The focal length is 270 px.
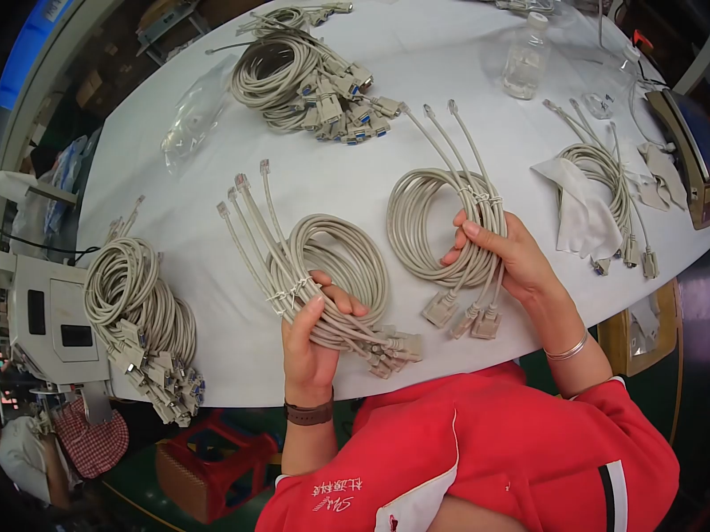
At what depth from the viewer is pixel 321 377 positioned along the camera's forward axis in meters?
0.285

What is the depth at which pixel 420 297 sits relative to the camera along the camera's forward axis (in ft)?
1.145

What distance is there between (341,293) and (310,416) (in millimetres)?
154

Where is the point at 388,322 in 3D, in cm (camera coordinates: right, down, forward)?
(4.4, 7.4, 35.3)

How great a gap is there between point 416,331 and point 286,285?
17.9cm

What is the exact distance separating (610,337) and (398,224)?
109.5cm

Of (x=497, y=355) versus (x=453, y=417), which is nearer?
(x=453, y=417)

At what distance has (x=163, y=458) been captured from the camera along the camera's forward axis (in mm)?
651

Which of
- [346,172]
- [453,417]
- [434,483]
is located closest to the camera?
[434,483]

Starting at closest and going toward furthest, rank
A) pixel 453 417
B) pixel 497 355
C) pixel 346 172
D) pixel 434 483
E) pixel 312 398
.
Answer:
pixel 434 483 → pixel 453 417 → pixel 312 398 → pixel 497 355 → pixel 346 172

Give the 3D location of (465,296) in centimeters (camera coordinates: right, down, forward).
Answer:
(14.4, 4.0, 33.5)

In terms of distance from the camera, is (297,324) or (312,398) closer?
(297,324)

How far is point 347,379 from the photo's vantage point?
35.4 cm

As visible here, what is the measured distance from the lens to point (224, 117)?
1.571 feet

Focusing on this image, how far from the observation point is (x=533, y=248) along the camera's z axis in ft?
0.788

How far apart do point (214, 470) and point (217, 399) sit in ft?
2.249

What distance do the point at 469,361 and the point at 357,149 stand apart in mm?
355

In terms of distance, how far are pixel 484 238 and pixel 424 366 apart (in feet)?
0.619

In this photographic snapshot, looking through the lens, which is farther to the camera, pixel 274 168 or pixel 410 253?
pixel 274 168

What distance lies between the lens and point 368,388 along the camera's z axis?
1.142 feet

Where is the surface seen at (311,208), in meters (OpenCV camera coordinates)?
(-0.068, -0.091, 0.419)

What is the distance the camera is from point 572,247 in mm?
304

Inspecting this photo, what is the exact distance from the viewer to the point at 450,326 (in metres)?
0.334
